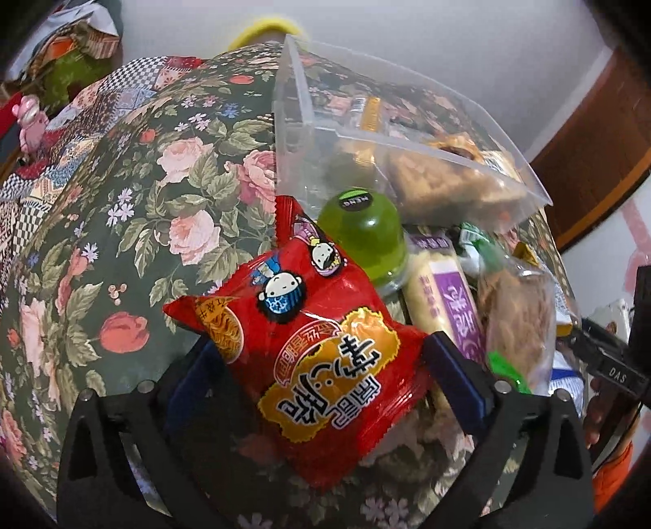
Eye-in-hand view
Taking depth into account, what's the distance between the spot at <424, 285> and the spot at <480, 237>, in mm? Format: JSON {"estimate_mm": 77}
What depth would a depth sensor at the camera report for the spot at <256, 174>, in mm? Format: JSON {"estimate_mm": 165}
how far away is the spot at <519, 356> from the camera in this shot
In mm, please. Format: JSON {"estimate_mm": 87}
How big is the depth gap between the spot at <480, 237> and the spot at <231, 456>, in mm? Format: JSON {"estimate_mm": 79}
Is the spot at <424, 285> nearer to the camera than the spot at <397, 116>, or the other way round? Format: JSON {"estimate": "spot at <424, 285>"}
What is the depth value of the spot at <231, 445>, in mm? Format: JSON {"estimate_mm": 85}
